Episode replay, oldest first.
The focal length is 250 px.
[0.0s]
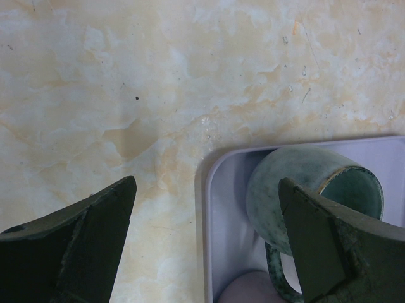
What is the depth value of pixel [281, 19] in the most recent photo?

approx. 23.9 centimetres

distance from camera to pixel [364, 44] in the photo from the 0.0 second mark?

approx. 28.4 centimetres

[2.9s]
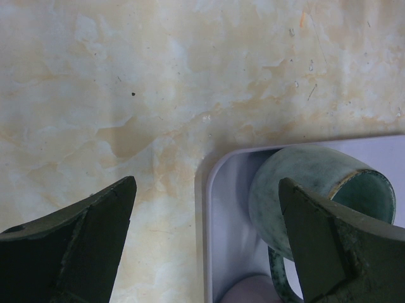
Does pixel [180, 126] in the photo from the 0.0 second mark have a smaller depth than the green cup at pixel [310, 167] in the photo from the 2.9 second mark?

nope

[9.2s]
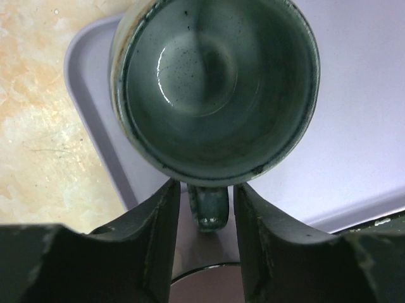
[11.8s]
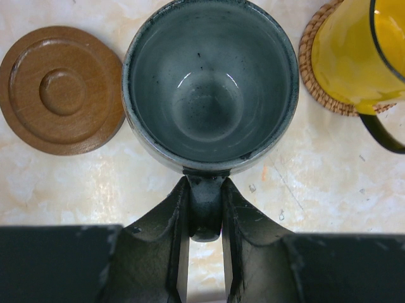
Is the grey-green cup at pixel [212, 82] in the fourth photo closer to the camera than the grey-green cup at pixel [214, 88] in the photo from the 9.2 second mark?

yep

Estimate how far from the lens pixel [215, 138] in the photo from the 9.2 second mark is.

approx. 14.6 centimetres

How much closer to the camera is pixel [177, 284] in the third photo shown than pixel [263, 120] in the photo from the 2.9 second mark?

10.7 centimetres

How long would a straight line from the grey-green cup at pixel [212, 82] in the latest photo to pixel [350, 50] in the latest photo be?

approx. 8.9 centimetres

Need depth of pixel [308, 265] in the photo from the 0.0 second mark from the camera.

approx. 10.6 centimetres

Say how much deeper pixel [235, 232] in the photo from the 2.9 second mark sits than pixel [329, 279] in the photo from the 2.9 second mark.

approx. 14.7 centimetres

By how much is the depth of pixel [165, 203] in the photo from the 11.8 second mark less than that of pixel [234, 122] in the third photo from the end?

11.6 centimetres

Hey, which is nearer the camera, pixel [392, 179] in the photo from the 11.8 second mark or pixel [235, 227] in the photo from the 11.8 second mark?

pixel [235, 227] in the photo from the 11.8 second mark

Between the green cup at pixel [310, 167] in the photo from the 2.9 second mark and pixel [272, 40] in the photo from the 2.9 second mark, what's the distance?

approx. 12.3 centimetres

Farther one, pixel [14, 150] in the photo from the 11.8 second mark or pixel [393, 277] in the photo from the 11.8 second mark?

pixel [14, 150] in the photo from the 11.8 second mark

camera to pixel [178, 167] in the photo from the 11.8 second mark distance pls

approx. 11.7 centimetres

